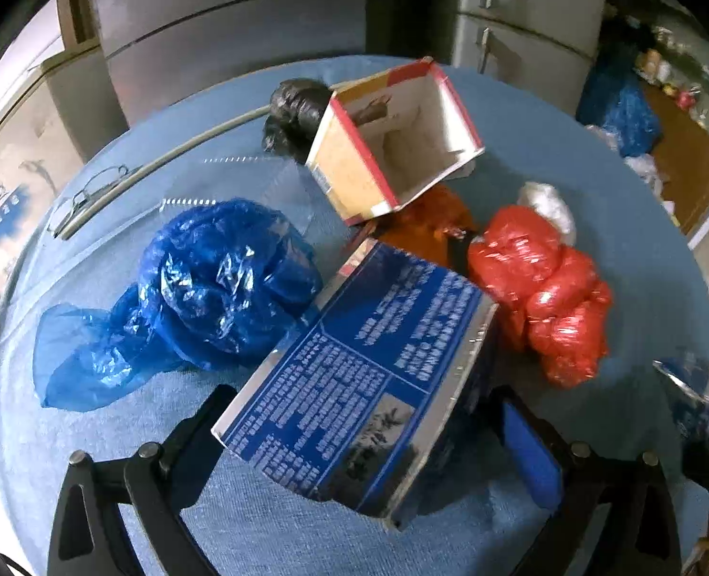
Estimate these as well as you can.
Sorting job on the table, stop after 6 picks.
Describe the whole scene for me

A gripper reaches in from the bottom of the view over a blue surface, with a printed carton between its jaws. Crumpled plastic, another carton and a slim stick are scattered around it. Metal cabinet-like fronts and some clutter show in the background.

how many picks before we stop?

6 picks

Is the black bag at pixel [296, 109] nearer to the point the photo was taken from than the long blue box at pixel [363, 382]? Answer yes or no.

No

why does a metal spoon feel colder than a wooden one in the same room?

Metal conducts heat away from your hand faster than wood does.

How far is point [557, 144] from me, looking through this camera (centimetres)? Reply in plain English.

The picture puts point [557, 144] at a depth of 25.7 cm.

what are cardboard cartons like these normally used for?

Packaging products

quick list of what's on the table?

Two boxes, several crumpled plastic bags in different colors, a thin pale rod and a few small shiny scraps.

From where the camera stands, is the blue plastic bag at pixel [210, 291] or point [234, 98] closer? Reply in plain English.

Between the blue plastic bag at pixel [210, 291] and point [234, 98], the lens is nearest to the blue plastic bag at pixel [210, 291].

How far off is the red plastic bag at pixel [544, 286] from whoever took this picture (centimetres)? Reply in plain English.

In camera coordinates, the red plastic bag at pixel [544, 286] has a depth of 9.6 cm.

